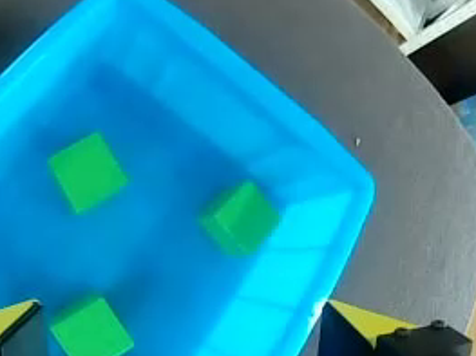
[request] How much jaw opening does the green cube seen at x=89, y=176 require?
Options: 18.7 cm | 5.4 cm | 10.0 cm | 2.9 cm
[reply] 2.9 cm
[request] How far off is the green cube seen at x=89, y=176 from whoever took this picture?
Options: 33.3 cm | 64.1 cm | 17.3 cm
[reply] 17.3 cm
